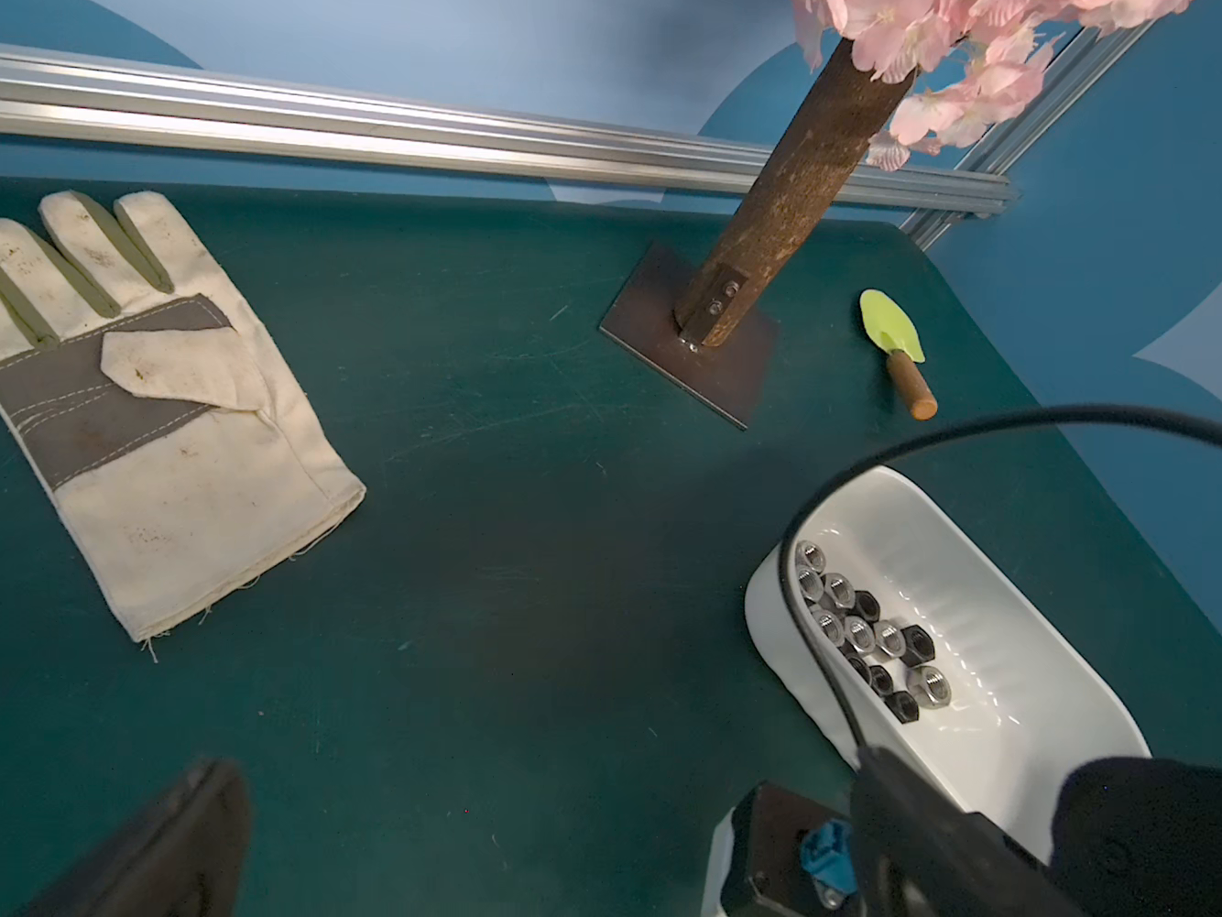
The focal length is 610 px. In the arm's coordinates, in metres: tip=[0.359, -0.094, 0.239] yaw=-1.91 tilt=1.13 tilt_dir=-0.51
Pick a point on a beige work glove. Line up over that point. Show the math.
Beige work glove: pixel (133, 409)
Spot straight below the gripper: (374, 842)
Error right in the image ≈ -0.153 m
Error up in the image ≈ 0.174 m
Image right, in the arm's axes = (cos(yaw), sin(yaw)) = (cos(-1.91), sin(-1.91)) = (-0.333, -0.943)
Image up, in the arm's axes = (-sin(yaw), cos(yaw)) = (0.943, -0.333)
Move = error right · image right + error up · image up = -0.153 · (-0.333, -0.943) + 0.174 · (0.943, -0.333) = (0.215, 0.086) m
New position = tip + move = (0.359, -0.094) + (0.215, 0.086) = (0.574, -0.008) m
Distance to move = √(0.215² + 0.086²) = 0.232 m
Lined up before the move (within 0.02 m)? 0.232 ≥ 0.02, so no
